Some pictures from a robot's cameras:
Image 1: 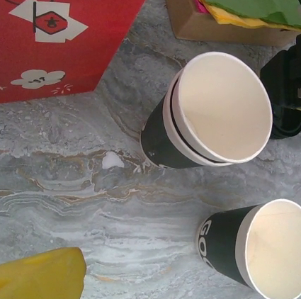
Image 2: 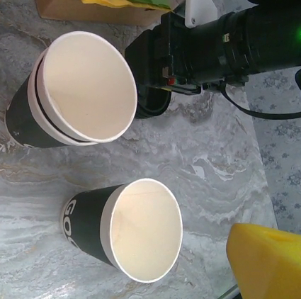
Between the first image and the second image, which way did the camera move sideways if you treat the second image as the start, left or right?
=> Left
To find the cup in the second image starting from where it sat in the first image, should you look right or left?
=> Left
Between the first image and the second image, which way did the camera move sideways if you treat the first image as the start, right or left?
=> Right
